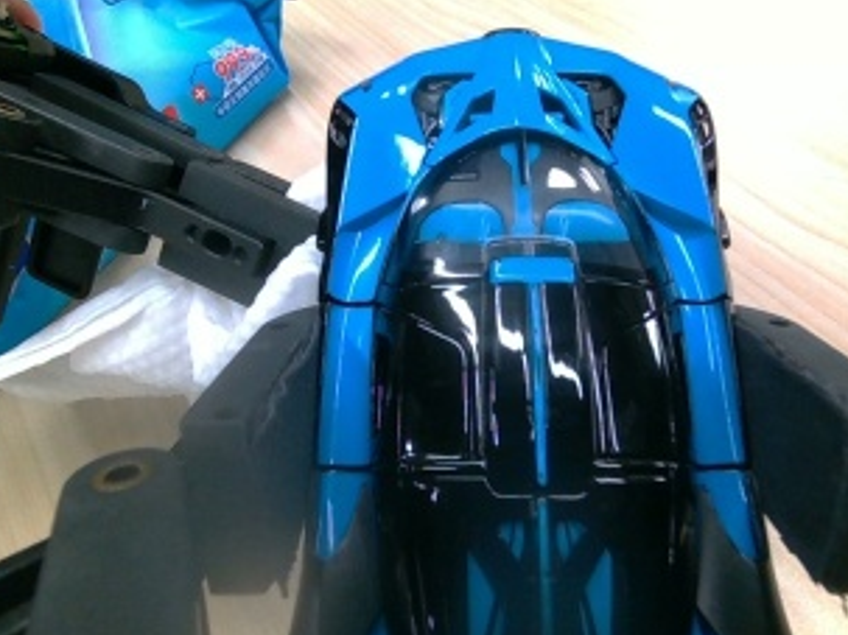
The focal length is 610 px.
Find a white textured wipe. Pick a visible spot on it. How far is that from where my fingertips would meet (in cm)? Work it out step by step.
Where the fingertips would meet: pixel (514, 345), depth ≈ 11.2 cm
White textured wipe: pixel (144, 345), depth ≈ 13.2 cm
Forward = object depth - fingertip depth = 13.2 - 11.2 = 2.0 cm
Right of the fingertips ≈ -7.9 cm
Down from the fingertips ≈ 0.1 cm
Total distance = √(forward² + right² + down²) = √(2.0² + (-7.9)² + 0.1²) = 8.1 cm
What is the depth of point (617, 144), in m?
0.09
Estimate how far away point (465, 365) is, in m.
0.07
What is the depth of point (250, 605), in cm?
17.1
